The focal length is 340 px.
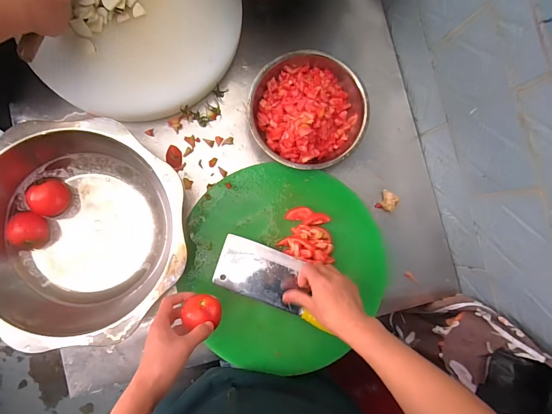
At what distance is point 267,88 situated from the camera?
682 millimetres

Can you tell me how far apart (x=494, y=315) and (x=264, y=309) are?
396mm

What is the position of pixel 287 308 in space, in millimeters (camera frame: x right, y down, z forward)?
(20, 186, 629)

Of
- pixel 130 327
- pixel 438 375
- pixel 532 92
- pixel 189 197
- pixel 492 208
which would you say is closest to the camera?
pixel 438 375

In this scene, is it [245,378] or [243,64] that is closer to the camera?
[245,378]

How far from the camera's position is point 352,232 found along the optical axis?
66.9cm

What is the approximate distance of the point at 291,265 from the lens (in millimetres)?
638

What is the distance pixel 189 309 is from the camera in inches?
20.39

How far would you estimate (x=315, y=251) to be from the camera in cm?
62.7

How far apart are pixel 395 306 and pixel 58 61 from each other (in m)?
0.892

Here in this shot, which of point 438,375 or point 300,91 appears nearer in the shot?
point 438,375

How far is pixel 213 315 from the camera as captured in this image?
0.511m

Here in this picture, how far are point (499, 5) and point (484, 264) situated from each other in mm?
428

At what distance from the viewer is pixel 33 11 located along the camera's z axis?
0.502m

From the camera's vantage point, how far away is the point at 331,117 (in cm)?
68.9

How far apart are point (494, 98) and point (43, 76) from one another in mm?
780

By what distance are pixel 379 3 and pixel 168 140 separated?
0.549 m

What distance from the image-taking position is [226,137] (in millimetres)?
711

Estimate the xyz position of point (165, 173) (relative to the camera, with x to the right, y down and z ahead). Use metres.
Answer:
(-0.191, -0.058, 0.577)

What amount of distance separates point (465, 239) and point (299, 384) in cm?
42.1

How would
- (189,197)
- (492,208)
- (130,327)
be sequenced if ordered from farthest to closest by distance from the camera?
(189,197)
(492,208)
(130,327)

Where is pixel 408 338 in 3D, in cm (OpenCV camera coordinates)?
(31.6, 31.5, 84.3)

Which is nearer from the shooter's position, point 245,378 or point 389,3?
point 245,378
